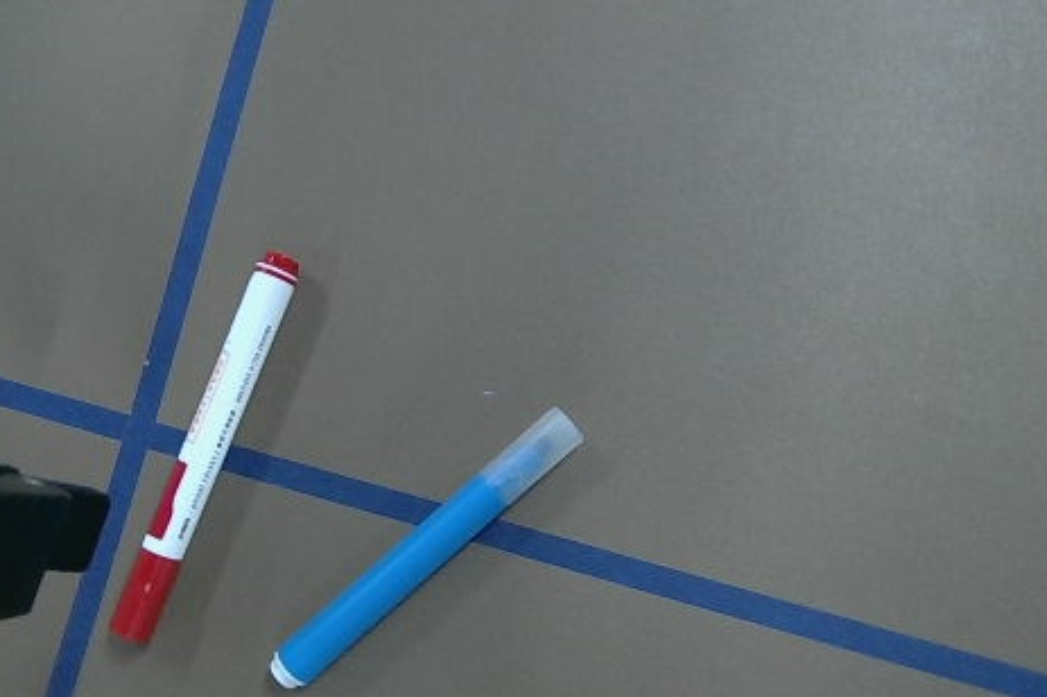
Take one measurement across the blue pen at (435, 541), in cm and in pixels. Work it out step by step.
True size ≈ 13.2 cm
Edges: (277, 680), (571, 422)
Apparent size = sqrt((571 - 277)^2 + (680 - 422)^2) = 391 px
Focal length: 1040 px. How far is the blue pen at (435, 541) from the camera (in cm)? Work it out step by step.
Distance = focal length * true size / apparent size = 1040 * 13.2 / 391 = 35.1 cm
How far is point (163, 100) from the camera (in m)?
0.389
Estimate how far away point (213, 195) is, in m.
0.384
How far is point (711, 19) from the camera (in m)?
0.368
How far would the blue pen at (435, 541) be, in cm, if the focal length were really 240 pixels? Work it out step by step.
Distance = focal length * true size / apparent size = 240 * 13.2 / 391 = 8.1 cm
